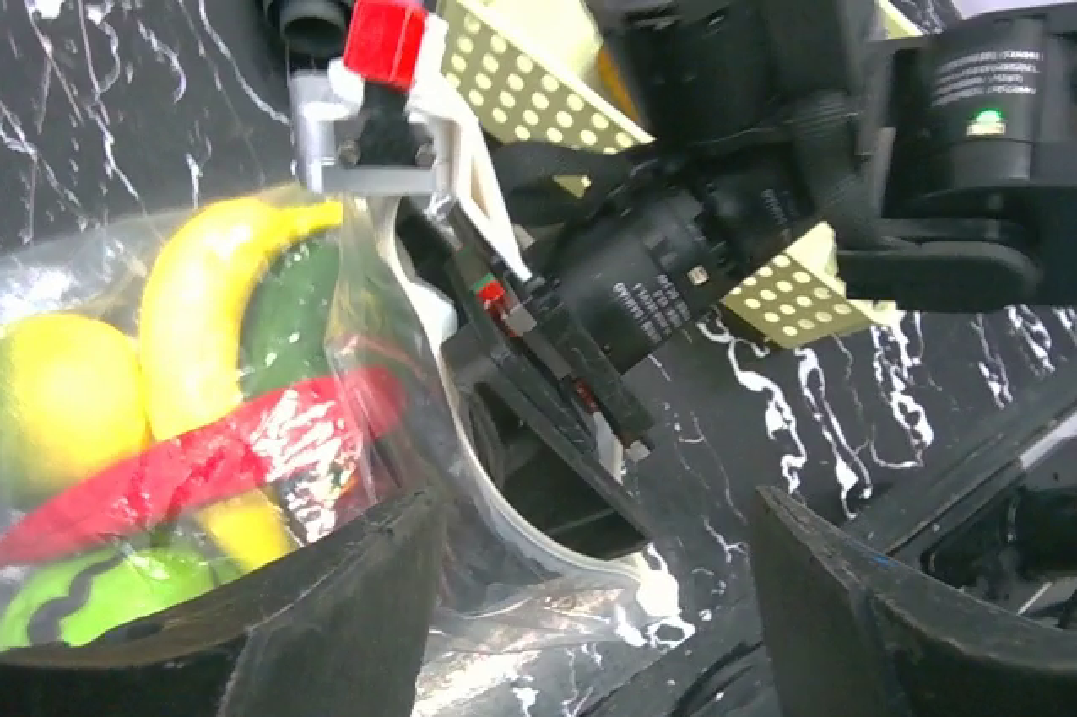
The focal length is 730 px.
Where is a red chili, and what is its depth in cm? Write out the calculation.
Position in the image: (306, 425)
Edge pixels: (178, 436), (202, 504)
Size in pixels = sqrt((202 - 178)^2 + (504 - 436)^2) = 72 px
Physical size: about 2.5 cm
Depth = focal length * physical size / size in pixels = 730 * 2.5 / 72 = 25.3 cm
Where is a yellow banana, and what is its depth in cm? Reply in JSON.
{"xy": [221, 248], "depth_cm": 27.2}
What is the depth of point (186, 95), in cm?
34.9
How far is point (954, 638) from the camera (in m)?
0.071
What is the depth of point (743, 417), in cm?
44.3
